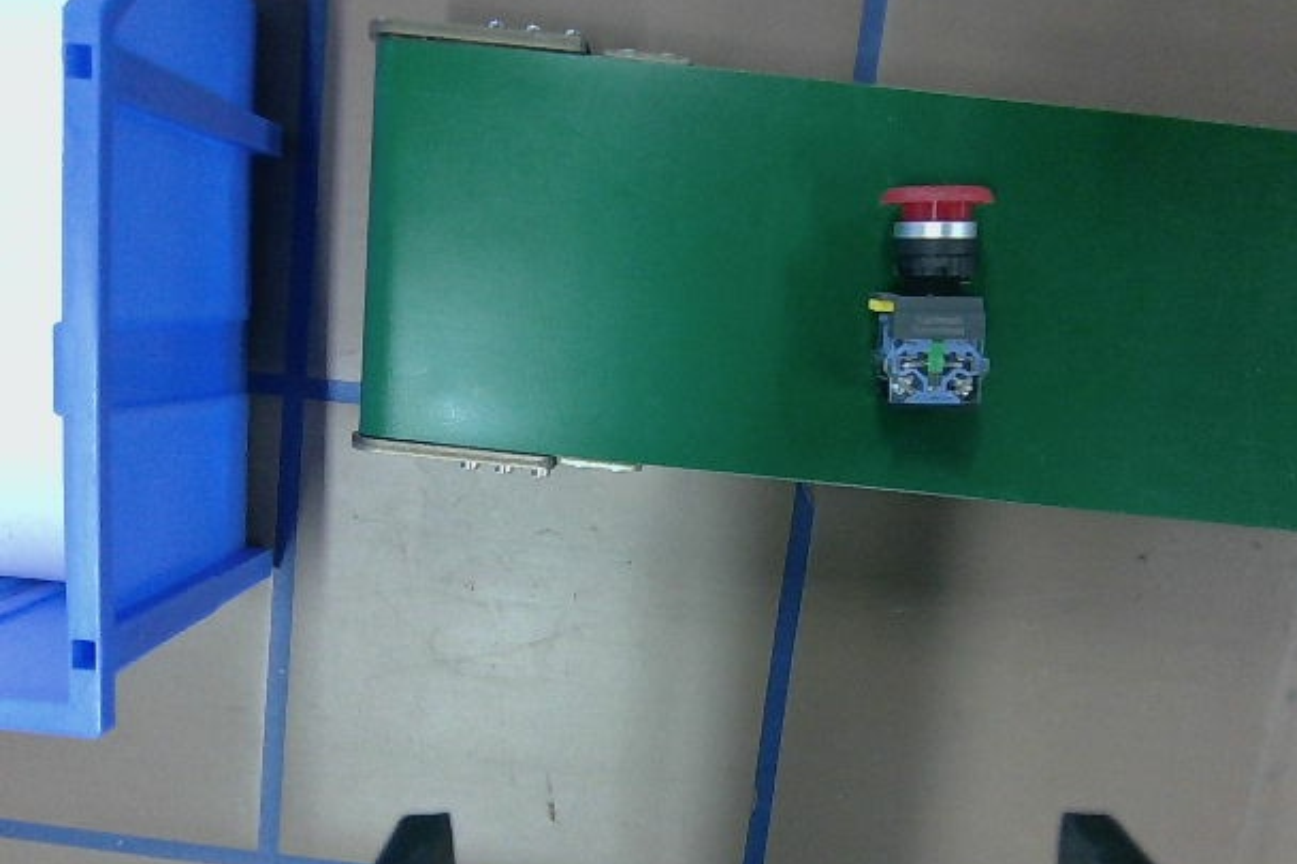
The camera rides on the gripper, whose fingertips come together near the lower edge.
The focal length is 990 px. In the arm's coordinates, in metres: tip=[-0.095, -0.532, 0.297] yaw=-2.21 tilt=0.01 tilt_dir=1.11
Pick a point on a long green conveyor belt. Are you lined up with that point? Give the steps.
Long green conveyor belt: at (628, 254)
Spot straight below the gripper: (723, 526)
Gap right in the picture: about -0.036 m
Gap up in the picture: about 0.118 m
Picture right, in the arm's axes = (cos(yaw), sin(yaw)) = (cos(-2.21), sin(-2.21)) = (-0.597, -0.803)
Picture up, in the arm's axes = (-sin(yaw), cos(yaw)) = (0.803, -0.597)
Move = gap right * picture right + gap up * picture up = -0.036 * (-0.597, -0.803) + 0.118 * (0.803, -0.597) = (0.116, -0.042) m
Goal = tip + move = (-0.095, -0.532) + (0.116, -0.042) = (0.021, -0.574) m
Length of the move = sqrt(0.116^2 + (-0.042)^2) = 0.123 m
Lined up (within 0.02 m)? 0.123 >= 0.02, so no
